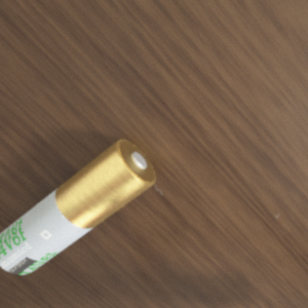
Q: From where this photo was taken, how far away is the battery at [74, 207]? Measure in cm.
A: 12 cm
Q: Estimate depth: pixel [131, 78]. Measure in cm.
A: 12 cm
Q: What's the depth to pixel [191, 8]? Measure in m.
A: 0.11 m
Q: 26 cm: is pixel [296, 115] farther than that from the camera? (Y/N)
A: N
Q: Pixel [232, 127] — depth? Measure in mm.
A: 120 mm
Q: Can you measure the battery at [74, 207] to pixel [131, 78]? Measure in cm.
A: 5 cm
